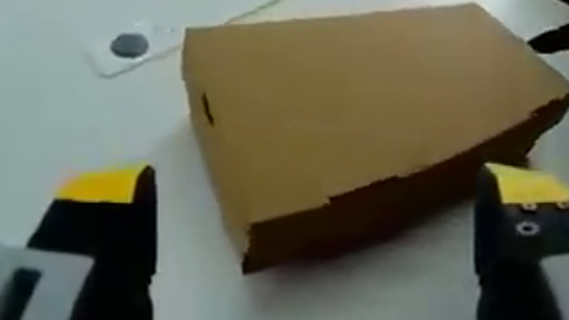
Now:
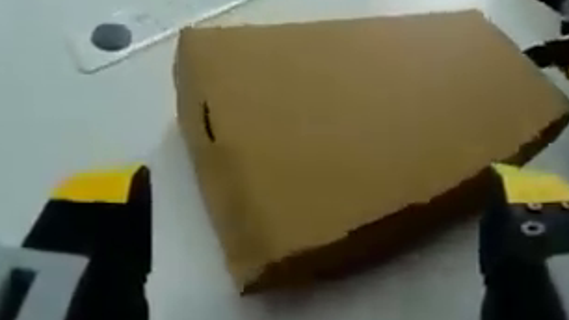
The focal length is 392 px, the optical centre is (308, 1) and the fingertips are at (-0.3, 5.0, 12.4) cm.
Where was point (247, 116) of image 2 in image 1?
[243, 101]
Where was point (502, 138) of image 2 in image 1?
[500, 117]
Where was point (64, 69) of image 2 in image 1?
[82, 77]
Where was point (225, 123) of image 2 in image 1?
[226, 111]
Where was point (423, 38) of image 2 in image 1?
[417, 29]
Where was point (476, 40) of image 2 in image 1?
[472, 29]
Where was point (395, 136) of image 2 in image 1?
[386, 115]
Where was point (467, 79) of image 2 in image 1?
[461, 63]
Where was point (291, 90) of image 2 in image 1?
[285, 78]
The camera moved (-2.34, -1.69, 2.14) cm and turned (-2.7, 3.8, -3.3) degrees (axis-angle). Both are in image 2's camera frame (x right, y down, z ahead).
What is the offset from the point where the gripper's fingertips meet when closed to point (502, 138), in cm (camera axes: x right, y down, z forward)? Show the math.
Match in image 1: (500, 117)
Lens distortion: too large to triangulate
Estimated depth ≈ 23.7 cm
Right of the camera ≈ 13.5 cm
Down from the camera ≈ 9.6 cm
Offset = (right, down, depth) - fingertips = (13.5, 9.6, 23.7) - (-0.3, 5.0, 12.4) = (13.8, 4.6, 11.3) cm
Is that point where the fingertips would close? no
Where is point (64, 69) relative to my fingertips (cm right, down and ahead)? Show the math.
Match in image 1: (82, 77)
Lens distortion: too large to triangulate
Estimated depth ≈ 28.7 cm
Right of the camera ≈ -21.1 cm
Down from the camera ≈ 5.9 cm
Offset = (right, down, depth) - fingertips = (-21.1, 5.9, 28.7) - (-0.3, 5.0, 12.4) = (-20.8, 0.9, 16.3) cm
Is that point where the fingertips would close? no
